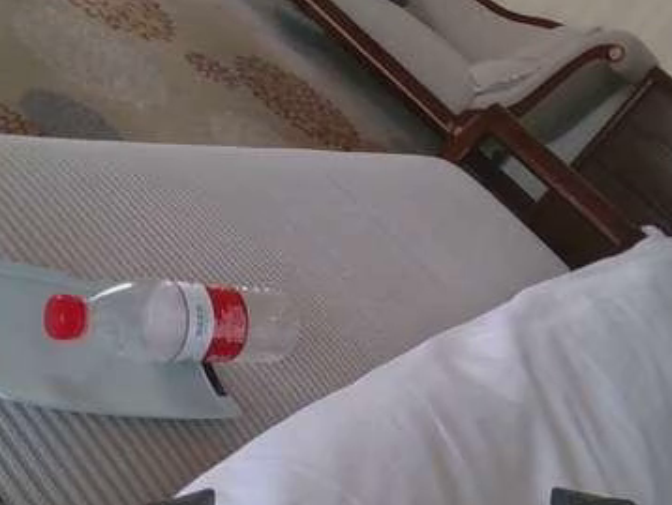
[request] Report the depth value at the small grey tray @ [25, 344].
(A) 0.232m
(B) 0.505m
[reply] (B) 0.505m
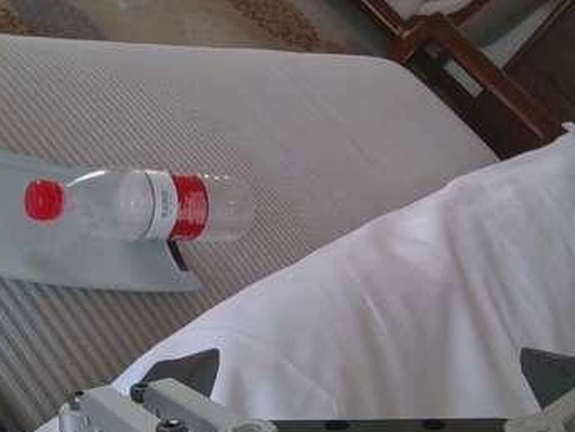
[request] Report the depth value at the white duvet @ [501, 305].
(A) 0.259m
(B) 1.123m
(C) 2.337m
(D) 0.540m
[reply] (D) 0.540m
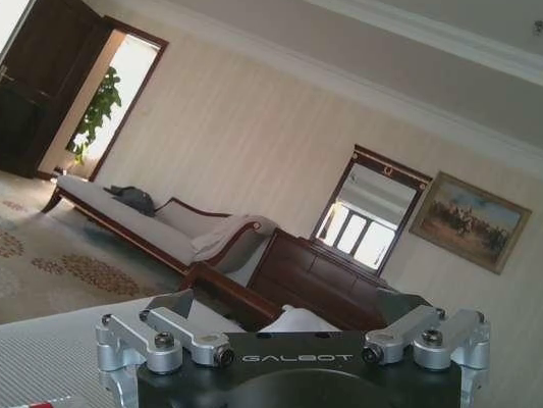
[request] Report the depth value at the spot at pixel [382, 247].
(A) 3.574m
(B) 7.608m
[reply] (A) 3.574m
